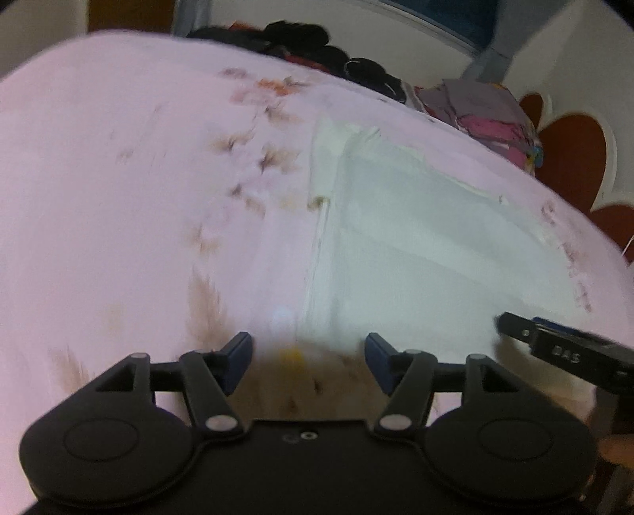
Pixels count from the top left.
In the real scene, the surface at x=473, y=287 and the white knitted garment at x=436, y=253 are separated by 50 mm, point to point.
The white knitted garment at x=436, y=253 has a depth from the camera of 255 mm.
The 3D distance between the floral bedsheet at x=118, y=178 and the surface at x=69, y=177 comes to 52 mm.
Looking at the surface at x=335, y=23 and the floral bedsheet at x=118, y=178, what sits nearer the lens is the floral bedsheet at x=118, y=178.
